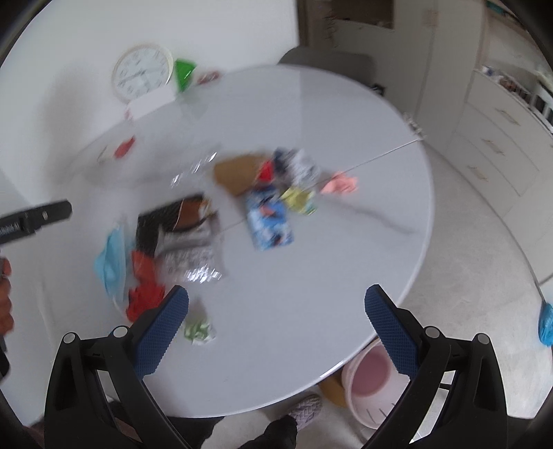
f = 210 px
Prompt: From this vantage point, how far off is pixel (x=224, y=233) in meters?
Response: 0.307 meters

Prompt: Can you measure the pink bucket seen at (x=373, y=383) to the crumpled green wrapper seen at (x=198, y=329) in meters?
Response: 0.595 meters

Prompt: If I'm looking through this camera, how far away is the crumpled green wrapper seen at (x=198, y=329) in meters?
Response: 0.213 meters

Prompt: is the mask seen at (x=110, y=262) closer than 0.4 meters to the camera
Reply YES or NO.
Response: YES

